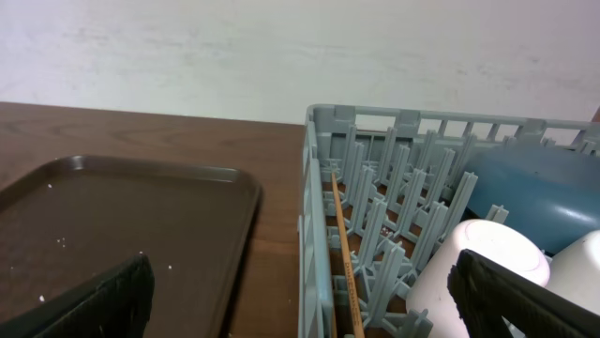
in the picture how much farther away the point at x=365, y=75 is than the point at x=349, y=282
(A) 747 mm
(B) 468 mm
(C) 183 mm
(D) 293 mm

(D) 293 mm

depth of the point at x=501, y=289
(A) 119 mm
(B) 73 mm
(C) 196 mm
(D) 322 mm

(B) 73 mm

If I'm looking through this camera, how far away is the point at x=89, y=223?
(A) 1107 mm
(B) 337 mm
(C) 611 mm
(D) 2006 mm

(B) 337 mm

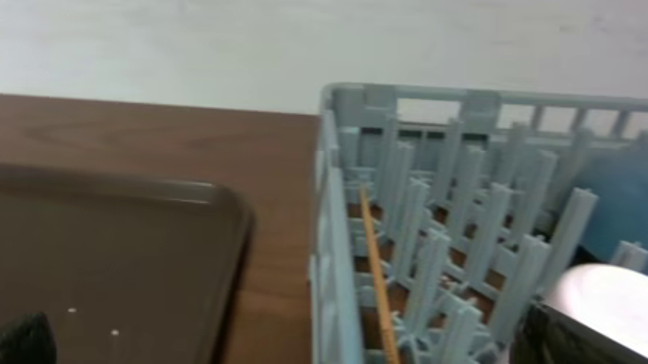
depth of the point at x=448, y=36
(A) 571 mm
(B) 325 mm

(A) 571 mm

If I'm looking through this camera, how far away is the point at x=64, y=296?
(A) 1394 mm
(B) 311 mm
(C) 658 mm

(B) 311 mm

